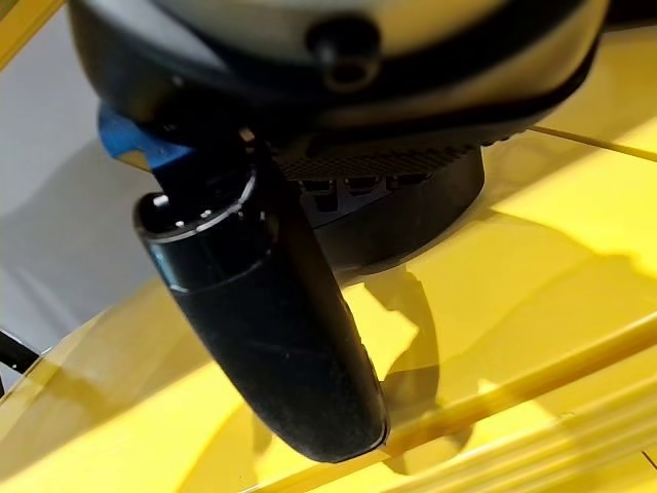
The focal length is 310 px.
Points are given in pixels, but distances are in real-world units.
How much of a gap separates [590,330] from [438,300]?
5.2 centimetres

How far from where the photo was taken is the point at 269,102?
0.05 meters

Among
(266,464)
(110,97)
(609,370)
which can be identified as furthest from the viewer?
(266,464)

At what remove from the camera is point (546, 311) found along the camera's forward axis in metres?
0.11

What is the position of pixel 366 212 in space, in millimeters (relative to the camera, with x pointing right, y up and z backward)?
(21, 23, -163)

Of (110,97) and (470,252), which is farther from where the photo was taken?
(470,252)

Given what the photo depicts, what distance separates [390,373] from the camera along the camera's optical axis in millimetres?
121

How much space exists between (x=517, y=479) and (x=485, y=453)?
0.046ft

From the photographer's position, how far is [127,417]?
0.712 feet

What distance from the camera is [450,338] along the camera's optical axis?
0.12 metres

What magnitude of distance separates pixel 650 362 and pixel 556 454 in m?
0.04

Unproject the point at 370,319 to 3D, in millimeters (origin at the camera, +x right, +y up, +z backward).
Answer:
(21, -32, -152)

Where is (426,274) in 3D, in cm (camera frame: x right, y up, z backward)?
(4.9, -1.0, -15.4)

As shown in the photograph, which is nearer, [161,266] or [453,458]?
[161,266]

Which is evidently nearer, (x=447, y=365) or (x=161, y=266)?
(x=161, y=266)

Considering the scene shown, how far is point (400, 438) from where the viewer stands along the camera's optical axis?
4.02 inches

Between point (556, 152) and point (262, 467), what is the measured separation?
20.9 cm

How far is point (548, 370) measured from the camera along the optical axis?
96 mm

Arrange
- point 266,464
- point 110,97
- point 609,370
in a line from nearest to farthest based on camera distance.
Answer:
point 110,97, point 609,370, point 266,464

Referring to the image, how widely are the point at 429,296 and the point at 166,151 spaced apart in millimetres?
120

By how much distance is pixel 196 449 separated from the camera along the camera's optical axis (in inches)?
6.03

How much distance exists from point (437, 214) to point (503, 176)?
50 mm

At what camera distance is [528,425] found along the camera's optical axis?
9.2cm
